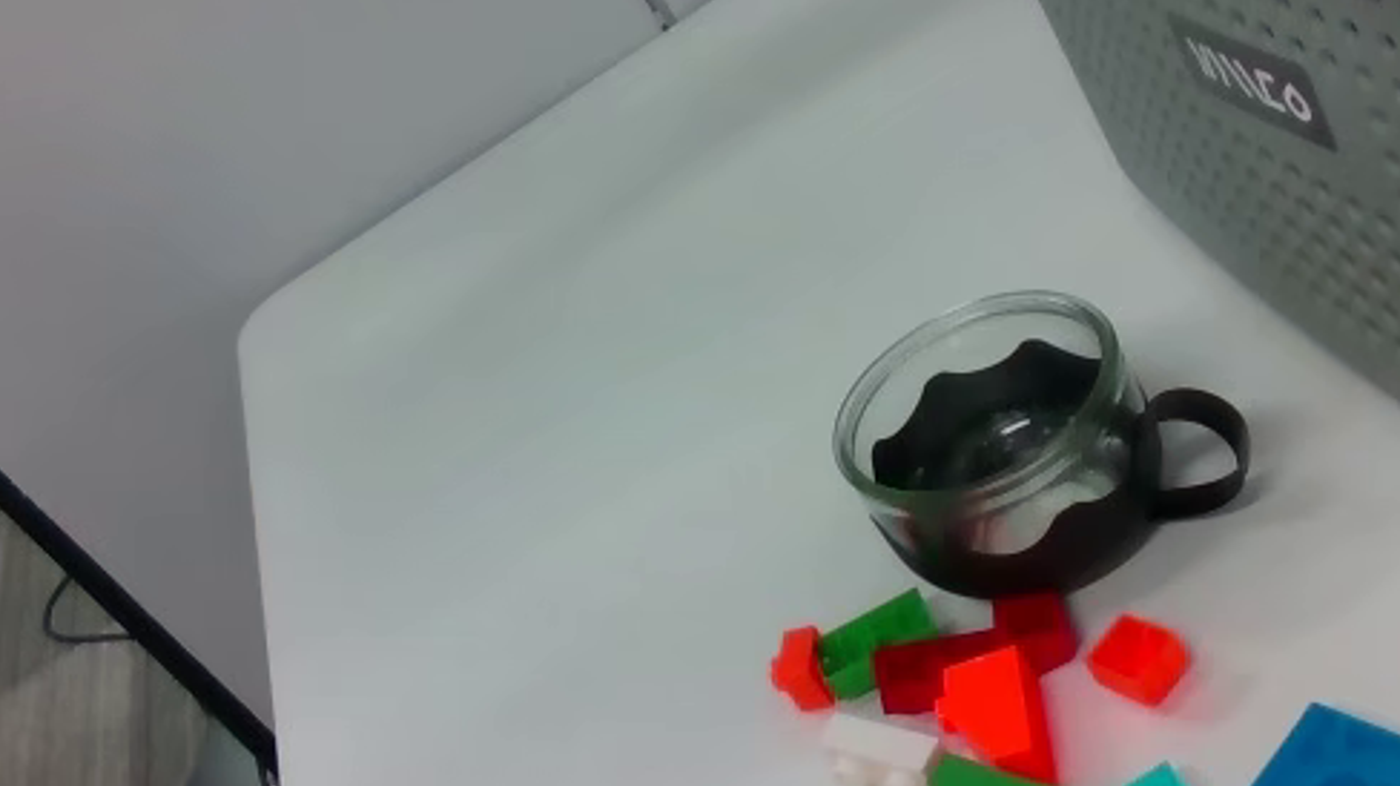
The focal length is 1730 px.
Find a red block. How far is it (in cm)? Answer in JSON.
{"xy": [1137, 661], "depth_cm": 39.5}
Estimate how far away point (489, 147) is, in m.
0.829
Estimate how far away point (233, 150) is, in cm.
80.3
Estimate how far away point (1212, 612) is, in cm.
40.9
